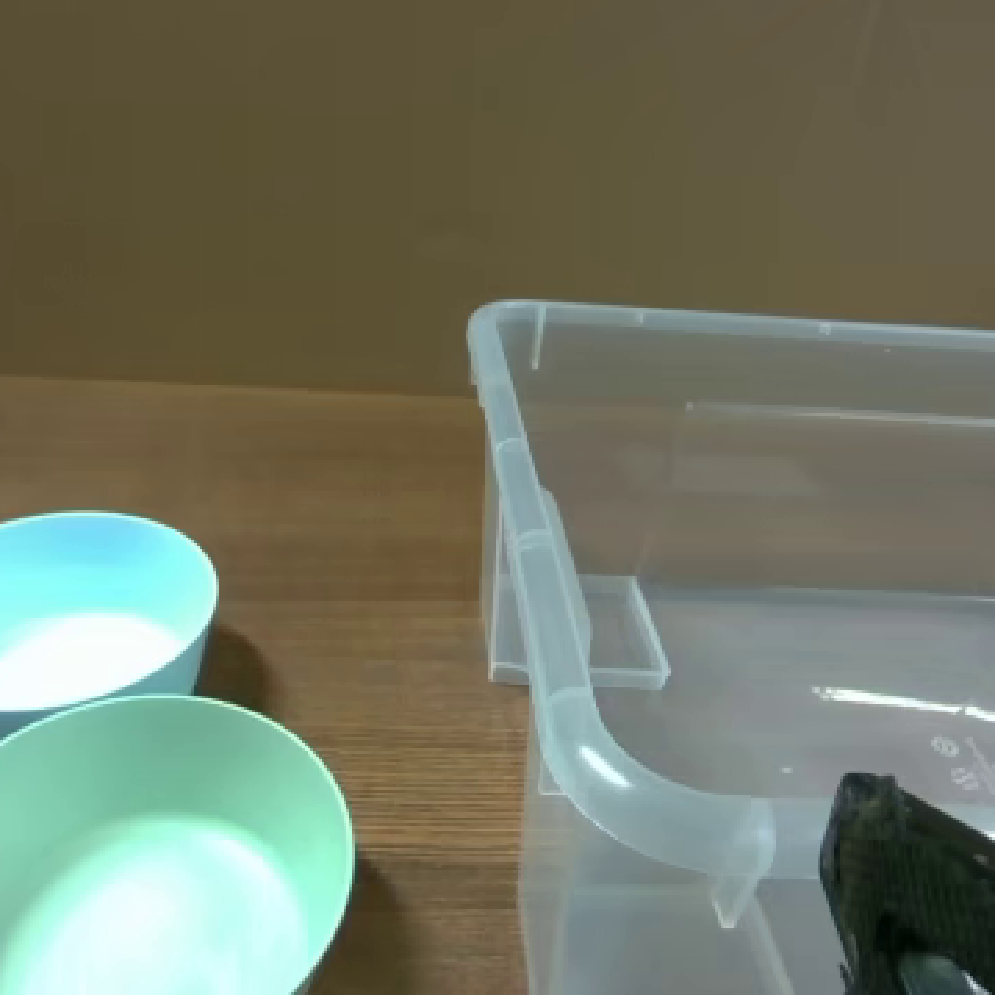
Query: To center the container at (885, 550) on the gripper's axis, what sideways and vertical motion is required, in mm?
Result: 228 mm right and 134 mm down
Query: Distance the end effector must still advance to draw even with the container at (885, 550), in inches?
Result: ~11.6 in
